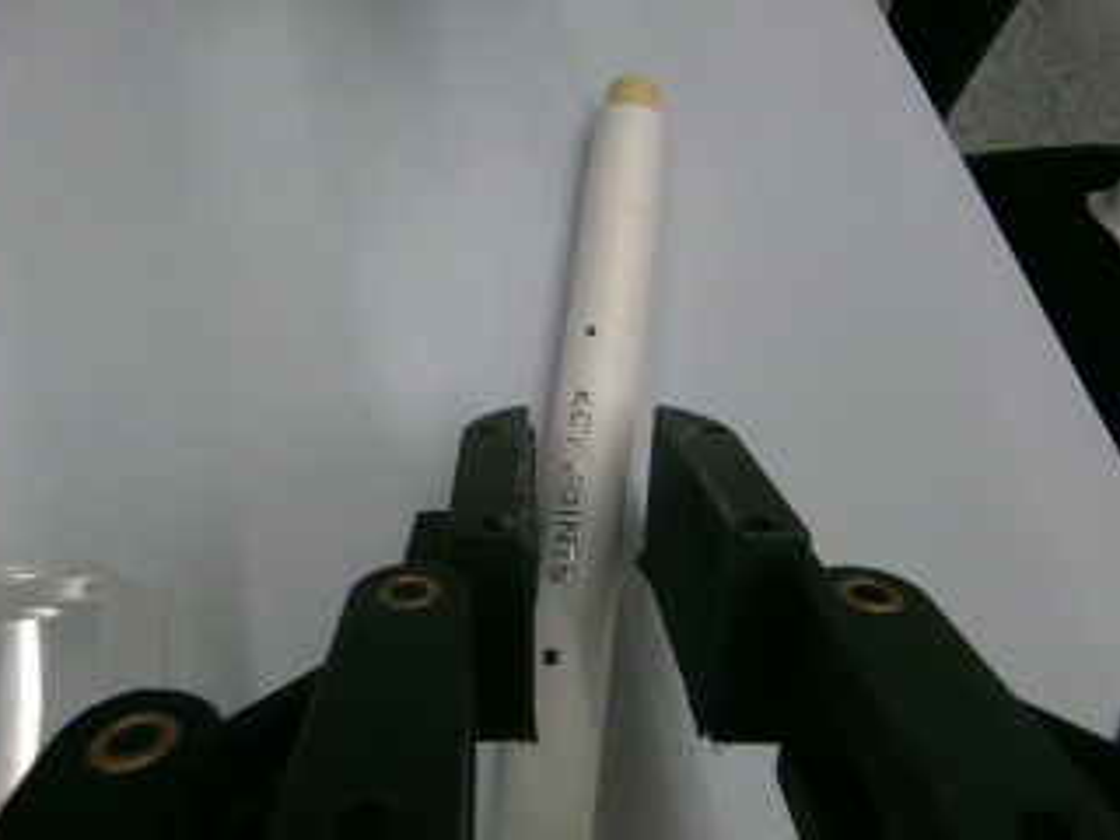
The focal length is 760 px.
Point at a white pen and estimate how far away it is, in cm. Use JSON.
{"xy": [547, 771], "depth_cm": 8.5}
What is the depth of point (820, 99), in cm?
14.8
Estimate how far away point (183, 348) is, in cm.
12.1
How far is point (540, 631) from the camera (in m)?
0.090
